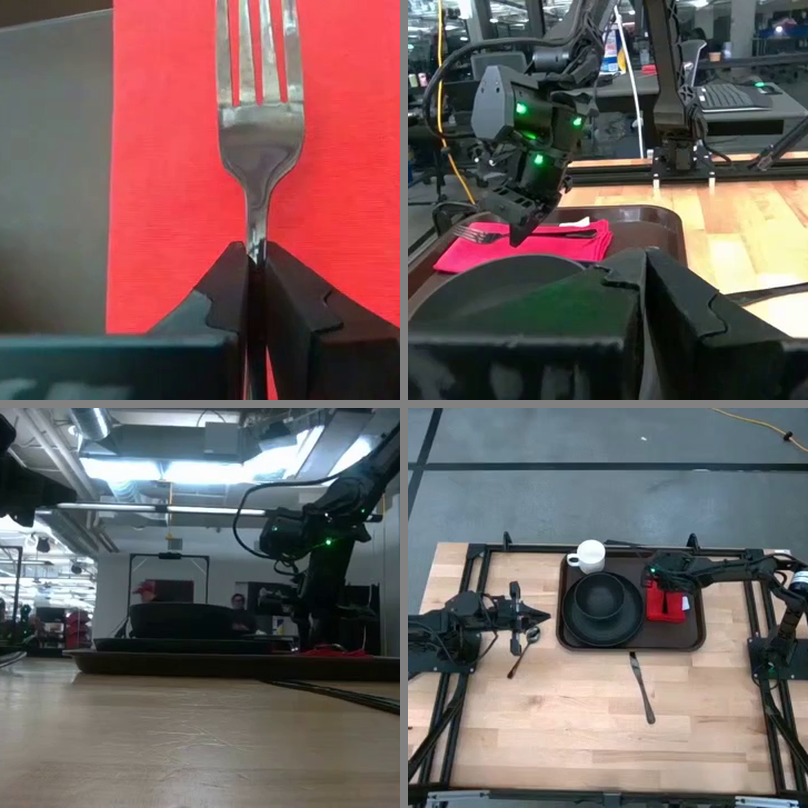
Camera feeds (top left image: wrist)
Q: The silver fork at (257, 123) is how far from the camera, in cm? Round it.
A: Roughly 10 cm from the viewpoint.
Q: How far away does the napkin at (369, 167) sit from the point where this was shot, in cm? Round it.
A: I'd estimate 11 cm.
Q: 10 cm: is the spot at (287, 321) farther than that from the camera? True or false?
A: False.
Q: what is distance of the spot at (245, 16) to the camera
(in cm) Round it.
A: 10 cm from the camera.
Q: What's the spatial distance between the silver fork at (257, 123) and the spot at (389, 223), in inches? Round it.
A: approx 2 in
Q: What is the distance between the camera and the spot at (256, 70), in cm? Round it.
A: Close to 10 cm.
